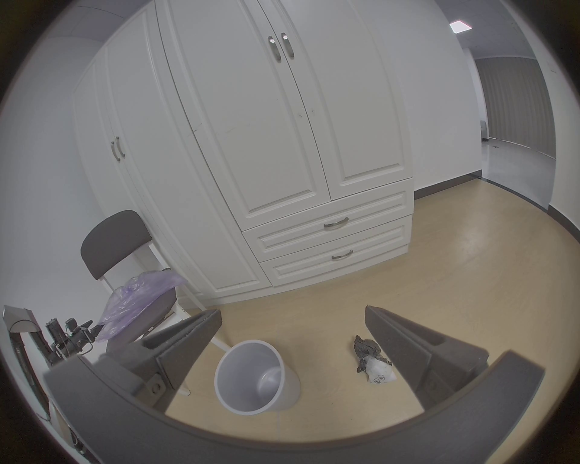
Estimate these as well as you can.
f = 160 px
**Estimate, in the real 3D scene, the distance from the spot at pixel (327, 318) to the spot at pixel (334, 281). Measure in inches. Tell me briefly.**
roughly 8.7 inches

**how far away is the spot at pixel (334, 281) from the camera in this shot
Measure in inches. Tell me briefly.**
Approximately 32.5 inches.

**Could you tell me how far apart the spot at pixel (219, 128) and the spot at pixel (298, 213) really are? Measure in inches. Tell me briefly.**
17.2 inches

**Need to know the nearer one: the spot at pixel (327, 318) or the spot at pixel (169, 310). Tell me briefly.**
It's the spot at pixel (169, 310).

